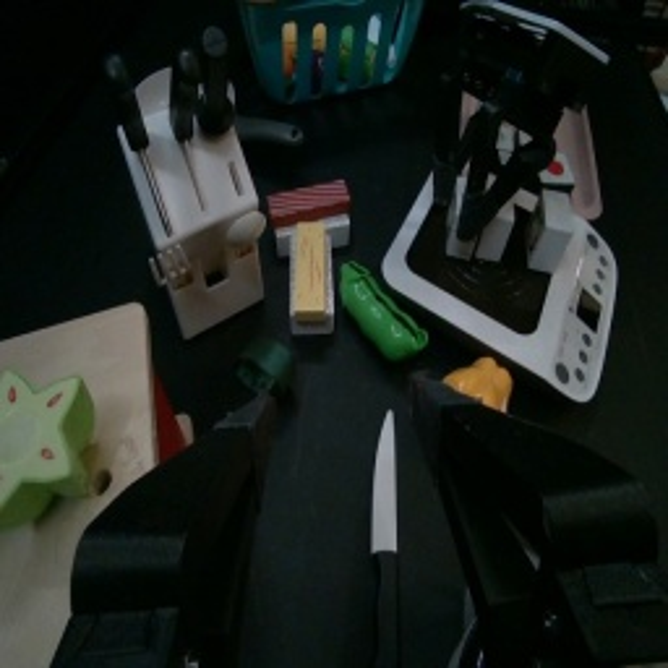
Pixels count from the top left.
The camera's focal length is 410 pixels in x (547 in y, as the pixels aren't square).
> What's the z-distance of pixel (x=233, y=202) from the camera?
Roughly 265 mm.
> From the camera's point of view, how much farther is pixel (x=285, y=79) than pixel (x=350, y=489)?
Roughly 160 mm.
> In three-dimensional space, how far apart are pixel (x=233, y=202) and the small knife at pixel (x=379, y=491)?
Roughly 171 mm.
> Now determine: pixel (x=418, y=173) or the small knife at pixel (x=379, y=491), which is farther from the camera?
Pixel (x=418, y=173).
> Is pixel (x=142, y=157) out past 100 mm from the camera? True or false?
True.
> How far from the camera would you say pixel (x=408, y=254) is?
Roughly 345 mm.
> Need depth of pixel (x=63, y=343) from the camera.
Roughly 202 mm.
